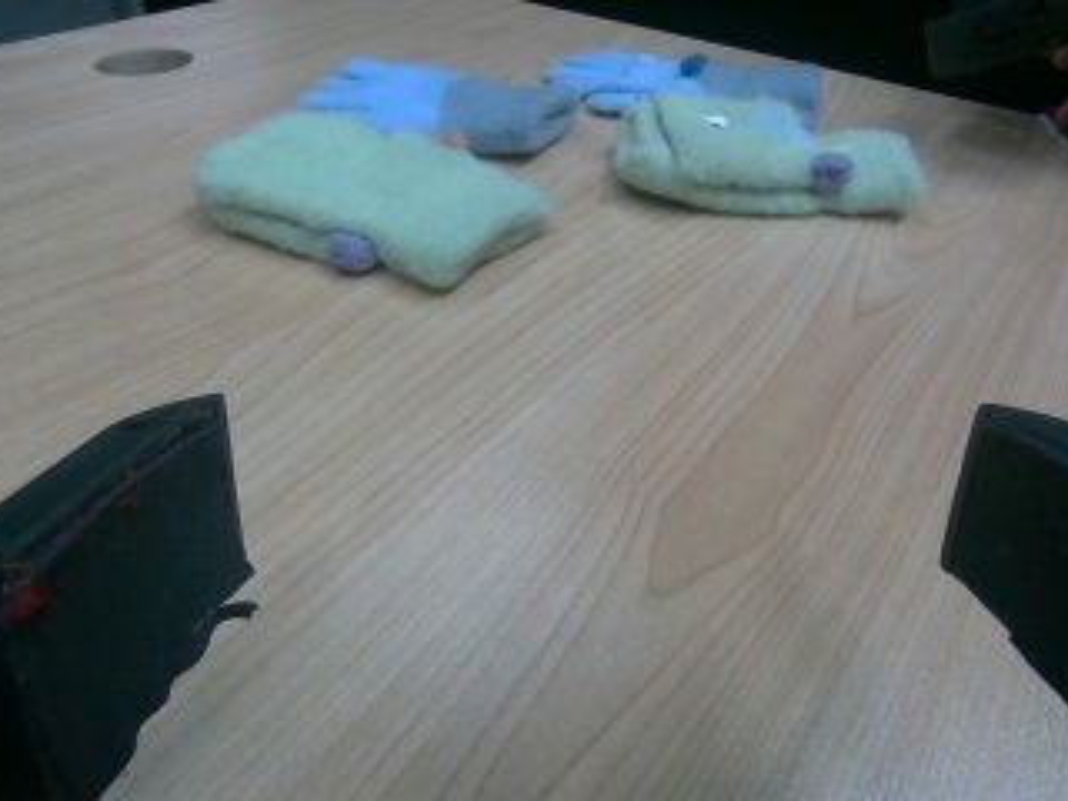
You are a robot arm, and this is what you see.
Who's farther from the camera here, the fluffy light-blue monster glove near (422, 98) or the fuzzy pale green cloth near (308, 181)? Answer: The fluffy light-blue monster glove.
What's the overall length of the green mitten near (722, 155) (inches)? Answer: 4.5 in.
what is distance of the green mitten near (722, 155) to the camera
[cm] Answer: 26.4 cm.
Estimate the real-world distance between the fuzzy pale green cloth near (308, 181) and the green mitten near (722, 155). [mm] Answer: 147 mm.
